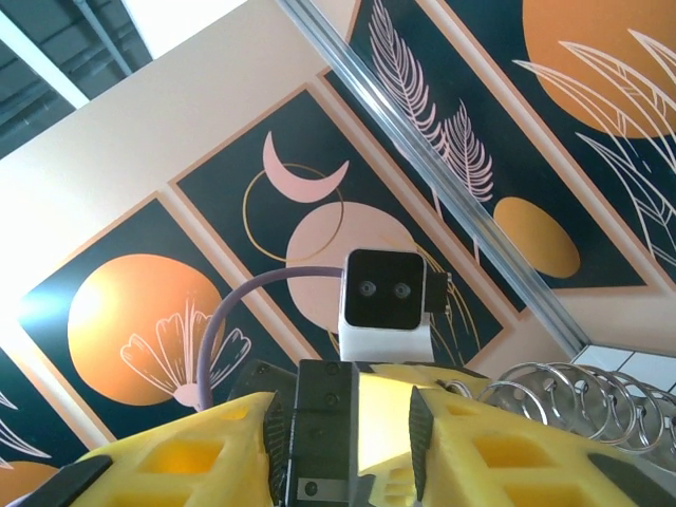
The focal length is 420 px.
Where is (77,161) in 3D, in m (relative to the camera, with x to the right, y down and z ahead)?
(-0.456, -0.170, 0.725)

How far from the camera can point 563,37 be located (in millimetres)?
446

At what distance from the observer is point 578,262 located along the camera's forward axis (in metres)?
0.678

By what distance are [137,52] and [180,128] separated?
2.261 m

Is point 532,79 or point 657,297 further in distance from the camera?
point 657,297

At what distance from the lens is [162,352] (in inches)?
28.49

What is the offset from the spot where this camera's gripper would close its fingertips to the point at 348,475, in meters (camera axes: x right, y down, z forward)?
(0.003, 0.063, 0.093)

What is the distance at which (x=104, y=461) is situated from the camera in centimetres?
6.2

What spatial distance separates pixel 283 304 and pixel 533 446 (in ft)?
2.333

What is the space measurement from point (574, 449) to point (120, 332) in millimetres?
777

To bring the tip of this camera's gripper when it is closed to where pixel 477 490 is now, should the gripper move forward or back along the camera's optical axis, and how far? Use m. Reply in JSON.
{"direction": "back", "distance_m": 0.039}

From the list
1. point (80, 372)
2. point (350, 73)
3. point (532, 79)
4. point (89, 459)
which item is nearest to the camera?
point (89, 459)

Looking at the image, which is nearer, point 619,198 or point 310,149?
point 619,198

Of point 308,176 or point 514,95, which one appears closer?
point 514,95

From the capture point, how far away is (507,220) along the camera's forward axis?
0.764m

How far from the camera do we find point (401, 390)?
0.449ft

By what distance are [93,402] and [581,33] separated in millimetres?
862

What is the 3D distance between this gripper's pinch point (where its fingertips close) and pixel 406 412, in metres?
0.046

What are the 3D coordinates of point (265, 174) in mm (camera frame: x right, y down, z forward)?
(-135, -155, 780)

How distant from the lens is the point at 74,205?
2.359 feet

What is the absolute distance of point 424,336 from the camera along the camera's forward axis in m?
0.224

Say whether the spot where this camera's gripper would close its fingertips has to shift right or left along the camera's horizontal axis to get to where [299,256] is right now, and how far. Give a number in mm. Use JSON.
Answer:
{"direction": "left", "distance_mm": 73}

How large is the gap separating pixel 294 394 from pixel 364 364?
0.105 metres

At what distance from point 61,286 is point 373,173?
590 millimetres

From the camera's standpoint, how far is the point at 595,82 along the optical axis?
1.482ft

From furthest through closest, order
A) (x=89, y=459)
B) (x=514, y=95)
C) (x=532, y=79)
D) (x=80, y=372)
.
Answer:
(x=80, y=372) → (x=514, y=95) → (x=532, y=79) → (x=89, y=459)

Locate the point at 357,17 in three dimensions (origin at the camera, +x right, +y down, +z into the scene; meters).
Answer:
(0.034, -0.414, 0.713)
